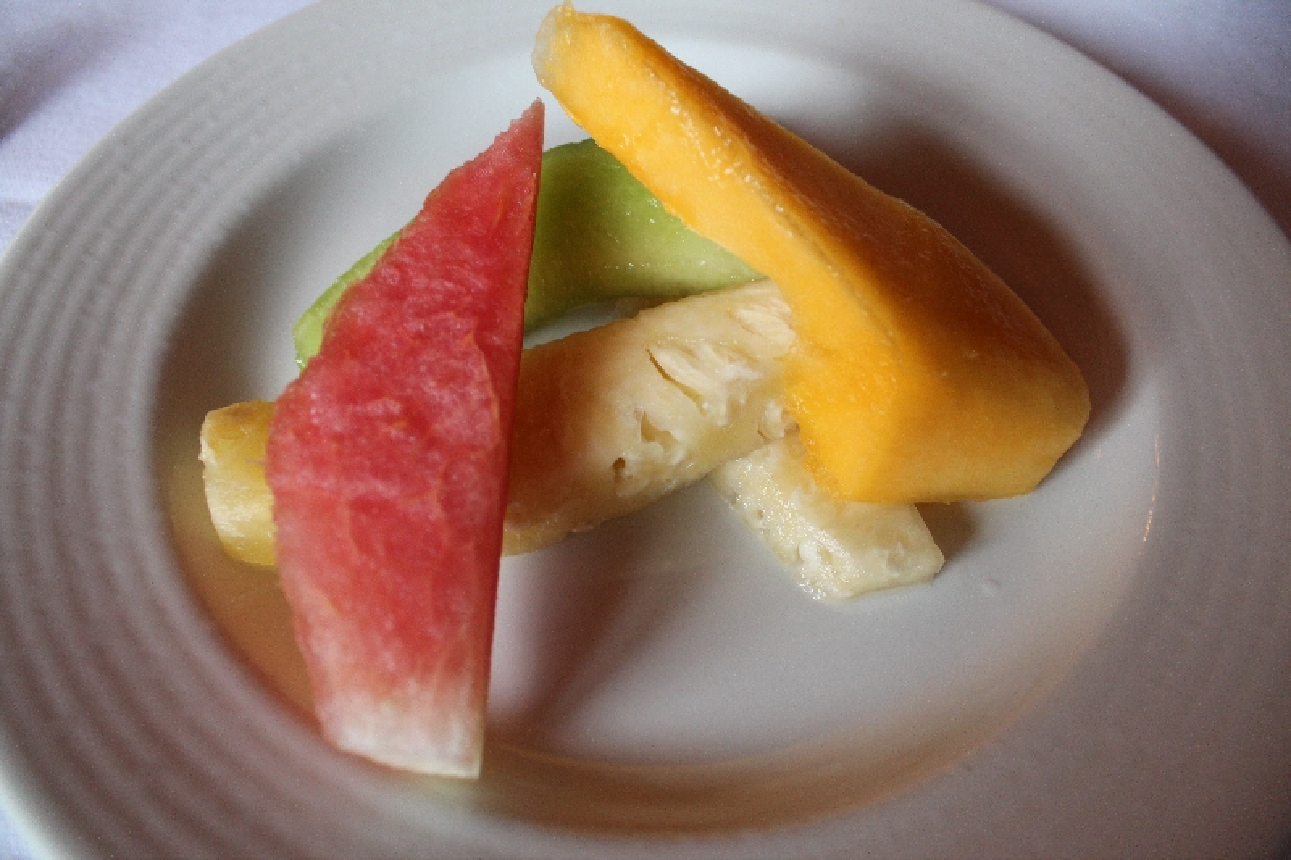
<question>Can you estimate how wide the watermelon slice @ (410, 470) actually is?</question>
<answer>0.038 m.</answer>
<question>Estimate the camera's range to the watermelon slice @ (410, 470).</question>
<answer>0.194 m.</answer>
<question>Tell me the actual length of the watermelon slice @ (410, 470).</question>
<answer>0.110 m.</answer>
